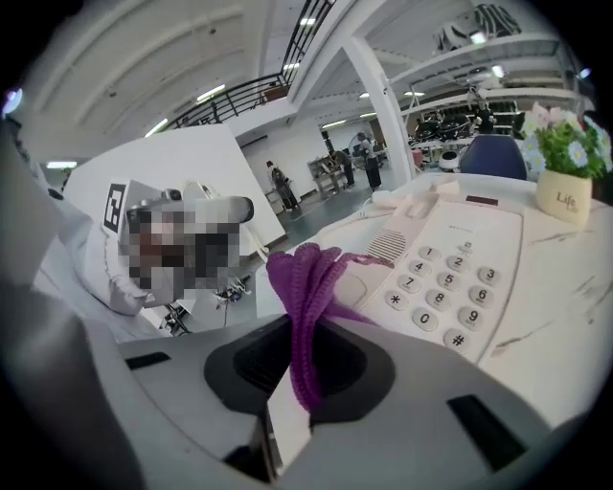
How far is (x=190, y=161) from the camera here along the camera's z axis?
152.4cm

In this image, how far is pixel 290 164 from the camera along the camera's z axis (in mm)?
4365

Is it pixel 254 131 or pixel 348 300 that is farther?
pixel 254 131

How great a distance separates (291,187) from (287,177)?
0.341 m

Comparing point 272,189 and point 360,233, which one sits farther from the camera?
point 272,189

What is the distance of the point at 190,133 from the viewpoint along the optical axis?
4.512ft

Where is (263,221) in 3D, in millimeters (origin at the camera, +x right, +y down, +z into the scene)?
(-665, -344, 2270)

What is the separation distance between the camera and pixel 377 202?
0.311 m

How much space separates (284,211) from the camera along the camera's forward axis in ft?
14.891

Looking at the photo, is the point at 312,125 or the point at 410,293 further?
the point at 312,125

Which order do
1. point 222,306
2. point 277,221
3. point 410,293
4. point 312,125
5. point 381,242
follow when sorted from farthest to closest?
1. point 312,125
2. point 277,221
3. point 222,306
4. point 381,242
5. point 410,293

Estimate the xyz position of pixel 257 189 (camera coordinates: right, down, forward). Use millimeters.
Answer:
(-729, -806, 2070)

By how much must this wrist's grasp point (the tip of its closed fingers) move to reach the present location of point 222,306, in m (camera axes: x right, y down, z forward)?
(-1.108, 0.813, 1.605)

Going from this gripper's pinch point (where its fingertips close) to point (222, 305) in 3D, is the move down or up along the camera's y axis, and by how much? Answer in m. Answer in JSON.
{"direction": "down", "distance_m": 0.808}

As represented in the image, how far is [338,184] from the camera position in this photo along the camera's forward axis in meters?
4.784

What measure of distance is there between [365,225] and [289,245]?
80.06 inches

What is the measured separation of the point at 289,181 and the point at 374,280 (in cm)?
493.0

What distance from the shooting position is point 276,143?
3.978m

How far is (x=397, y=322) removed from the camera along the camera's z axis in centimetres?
9.6

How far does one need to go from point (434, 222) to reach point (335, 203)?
3.337 m

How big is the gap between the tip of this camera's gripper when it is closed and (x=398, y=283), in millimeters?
94

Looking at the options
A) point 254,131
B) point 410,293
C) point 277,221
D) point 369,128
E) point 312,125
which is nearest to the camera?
point 410,293

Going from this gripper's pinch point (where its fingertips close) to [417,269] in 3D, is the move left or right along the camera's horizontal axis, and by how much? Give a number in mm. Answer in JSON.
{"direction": "right", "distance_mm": 109}

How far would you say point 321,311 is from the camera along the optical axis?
9.0 centimetres

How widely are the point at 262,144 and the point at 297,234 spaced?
3.392 meters

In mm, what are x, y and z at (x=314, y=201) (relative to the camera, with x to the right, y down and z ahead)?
(283, -1233, 4196)

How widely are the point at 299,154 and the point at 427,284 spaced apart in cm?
515.0
